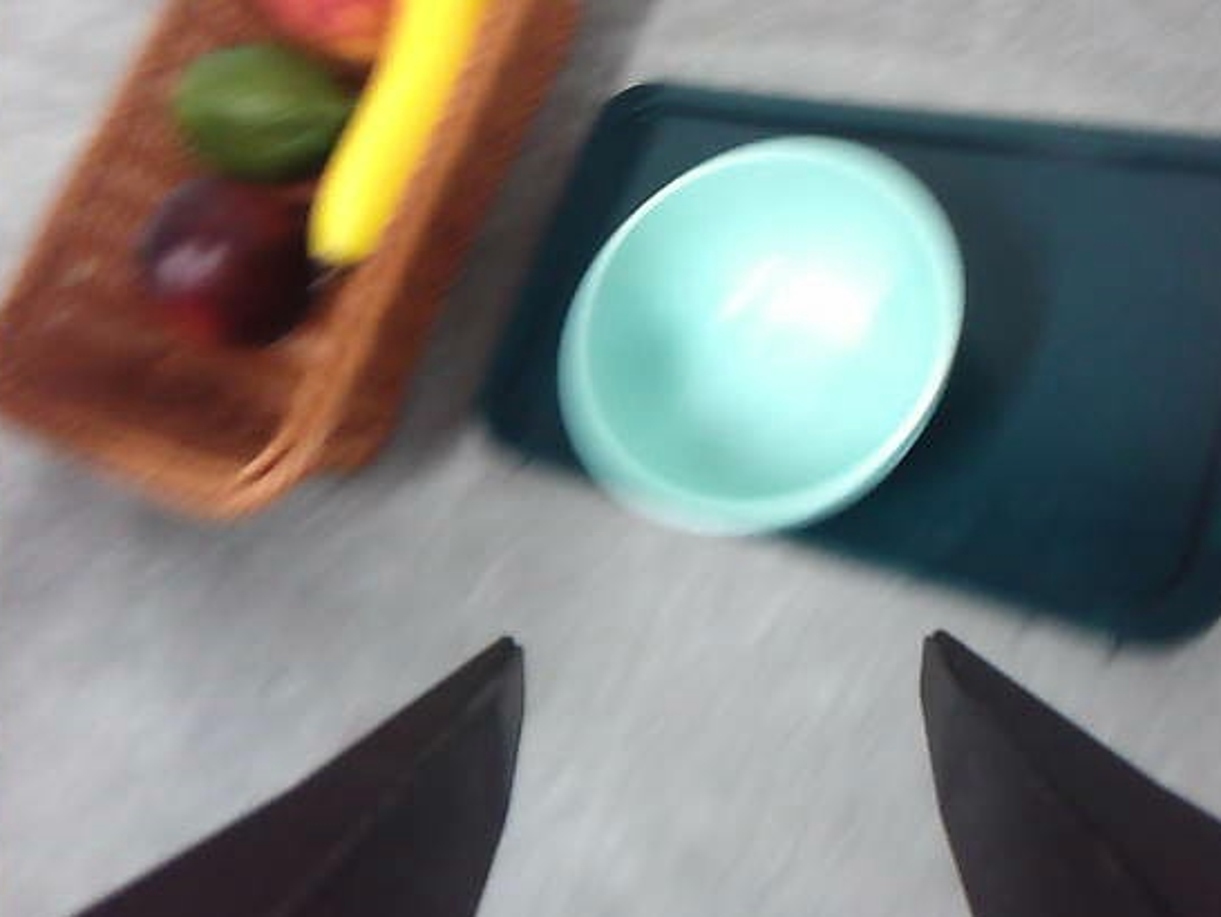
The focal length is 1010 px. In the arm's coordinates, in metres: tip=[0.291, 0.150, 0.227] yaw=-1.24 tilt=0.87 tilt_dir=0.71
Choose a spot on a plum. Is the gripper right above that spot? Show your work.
Plum: pixel (220, 251)
Spot straight below the gripper: (990, 792)
Error right in the image ≈ -0.261 m
Error up in the image ≈ 0.197 m
Image right, in the arm's axes = (cos(yaw), sin(yaw)) = (cos(-1.24), sin(-1.24)) = (0.325, -0.946)
Image up, in the arm's axes = (-sin(yaw), cos(yaw)) = (0.946, 0.325)
Move = error right × image right + error up × image up = -0.261 × (0.325, -0.946) + 0.197 × (0.946, 0.325) = (0.102, 0.311) m
Goal = tip + move = (0.291, 0.150) + (0.102, 0.311) = (0.393, 0.461) m
Length of the move = √(0.102² + 0.311²) = 0.327 m
Lined up (within 0.02 m)? 0.327 ≥ 0.02, so no
